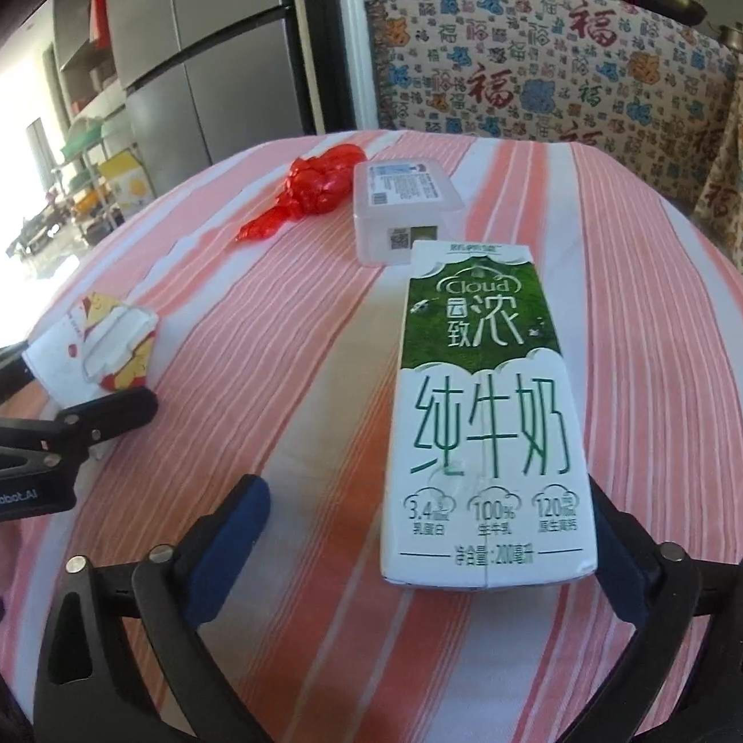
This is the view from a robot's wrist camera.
### Test: the milk carton seen at (486, 423) width greater than 3 in? Answer yes or no.
No.

### How far back from the lens is the milk carton seen at (486, 423), in inches? Roughly is fine. Number only.
4

